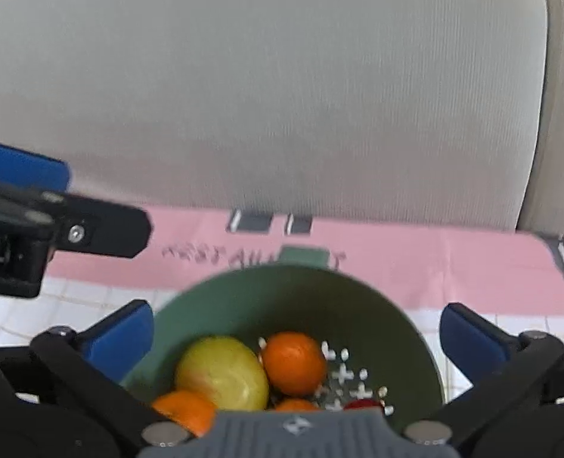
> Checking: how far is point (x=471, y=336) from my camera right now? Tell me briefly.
From where the picture was taken, point (x=471, y=336) is about 106 millimeters away.
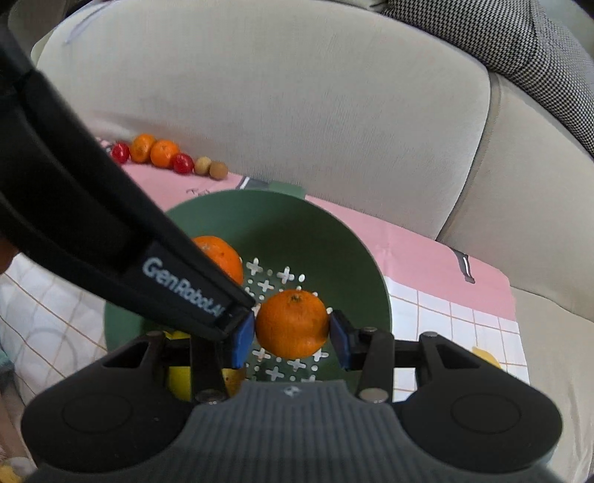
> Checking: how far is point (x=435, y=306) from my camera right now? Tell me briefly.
From where the picture was taken, point (x=435, y=306) is about 287 millimeters away.
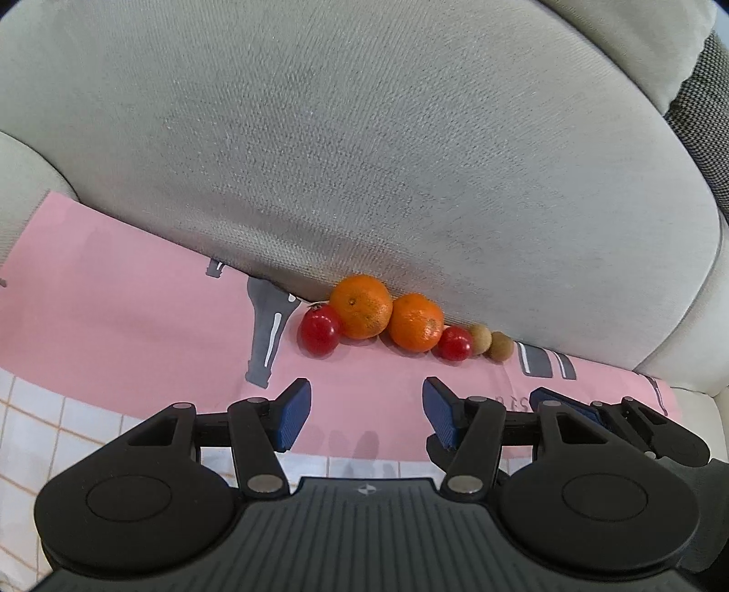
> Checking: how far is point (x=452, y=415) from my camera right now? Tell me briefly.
From where the picture was taken, point (x=452, y=415) is about 98 millimeters away.
